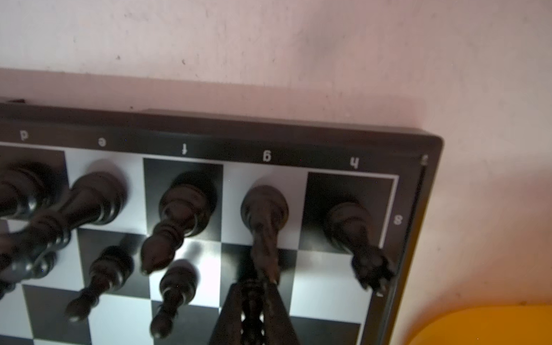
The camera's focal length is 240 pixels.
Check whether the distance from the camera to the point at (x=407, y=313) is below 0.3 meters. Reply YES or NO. YES.
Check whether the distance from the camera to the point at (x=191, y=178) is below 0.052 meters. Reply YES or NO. NO.
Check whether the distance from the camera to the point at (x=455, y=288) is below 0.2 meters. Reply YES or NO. YES.
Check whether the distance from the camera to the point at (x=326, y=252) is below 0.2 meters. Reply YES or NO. YES.
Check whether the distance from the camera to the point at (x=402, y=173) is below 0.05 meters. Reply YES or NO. NO.
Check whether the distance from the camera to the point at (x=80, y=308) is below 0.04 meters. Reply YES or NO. NO.
